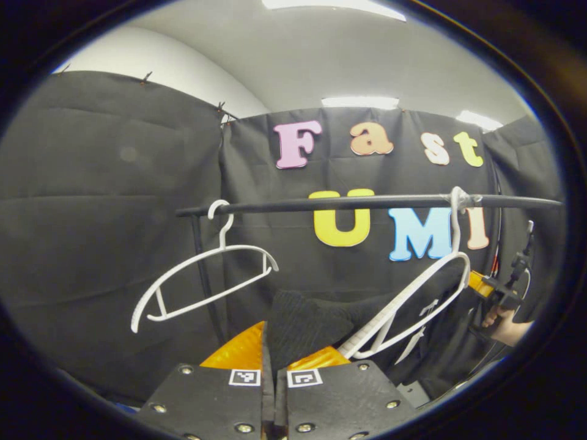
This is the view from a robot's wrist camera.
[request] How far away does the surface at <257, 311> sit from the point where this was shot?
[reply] 98.1 centimetres or so.
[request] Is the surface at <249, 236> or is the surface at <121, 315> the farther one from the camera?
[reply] The more distant is the surface at <249, 236>.
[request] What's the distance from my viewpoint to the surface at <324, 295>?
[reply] The depth is 91.7 centimetres.
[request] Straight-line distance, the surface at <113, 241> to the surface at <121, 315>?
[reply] About 33.9 centimetres, straight-line.
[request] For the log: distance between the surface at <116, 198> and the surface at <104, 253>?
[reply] About 24.1 centimetres, straight-line.
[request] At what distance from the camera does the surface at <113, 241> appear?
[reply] It's 47.5 centimetres away.
